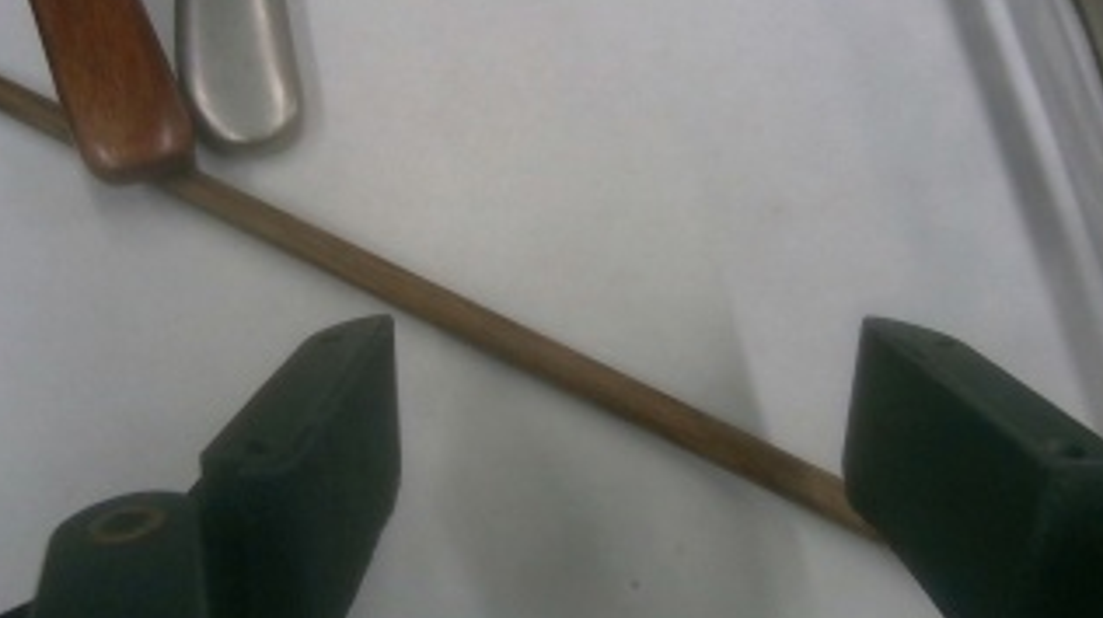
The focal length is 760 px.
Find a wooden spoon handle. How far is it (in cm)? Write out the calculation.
Position in the image: (95, 36)
Opposite edges: (47, 50), (145, 12)
Span in pixels = √((145 − 47)² + (50 − 12)²) = 105 px
True span ≈ 1.5 cm
Distance = focal length × true span / span in pixels = 760 × 1.5 / 105 = 10.9 cm
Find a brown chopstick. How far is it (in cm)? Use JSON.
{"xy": [514, 343], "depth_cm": 12.3}
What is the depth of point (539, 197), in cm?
12.8
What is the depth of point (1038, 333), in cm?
13.4
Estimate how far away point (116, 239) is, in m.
0.120
